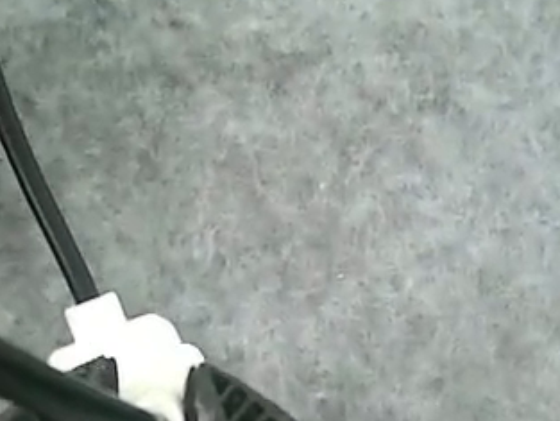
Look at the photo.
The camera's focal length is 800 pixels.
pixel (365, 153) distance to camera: 8.3 in
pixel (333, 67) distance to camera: 8.4 in
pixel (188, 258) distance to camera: 7.4 in
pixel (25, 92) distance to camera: 7.3 in
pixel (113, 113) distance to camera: 7.5 in
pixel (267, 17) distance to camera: 8.3 in
